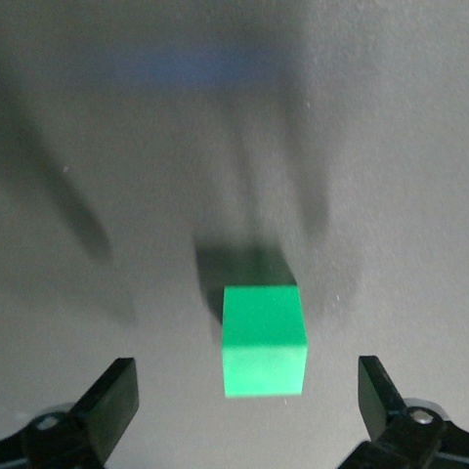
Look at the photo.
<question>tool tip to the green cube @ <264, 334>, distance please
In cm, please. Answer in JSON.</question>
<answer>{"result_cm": 2.6}</answer>
